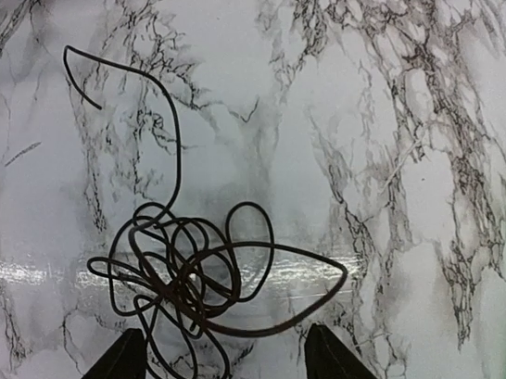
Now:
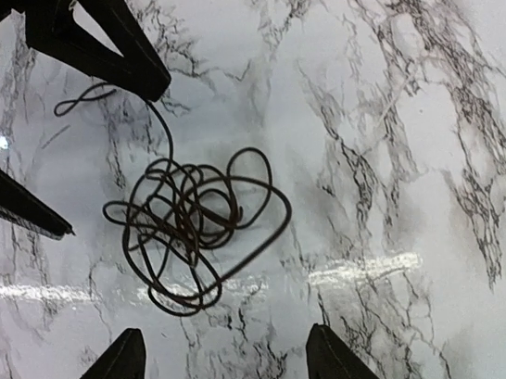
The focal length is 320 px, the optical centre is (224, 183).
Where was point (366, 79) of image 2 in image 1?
[376, 139]
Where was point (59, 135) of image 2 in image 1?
[27, 153]
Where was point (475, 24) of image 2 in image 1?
[481, 89]
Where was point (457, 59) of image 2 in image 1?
[461, 126]
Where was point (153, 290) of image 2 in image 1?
hidden
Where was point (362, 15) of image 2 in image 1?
[379, 64]
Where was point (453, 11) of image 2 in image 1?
[463, 72]
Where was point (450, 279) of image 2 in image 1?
[426, 342]
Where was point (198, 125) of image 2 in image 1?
[195, 169]
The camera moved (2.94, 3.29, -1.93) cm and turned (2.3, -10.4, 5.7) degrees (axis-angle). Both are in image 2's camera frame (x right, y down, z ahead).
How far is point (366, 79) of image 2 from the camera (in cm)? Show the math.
Same point in image 1: (376, 139)
Lens distortion: too large to triangulate
Depth ≈ 17.1 cm
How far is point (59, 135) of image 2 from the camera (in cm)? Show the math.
Same point in image 1: (27, 153)
Lens distortion: too large to triangulate
Depth ≈ 20.3 cm
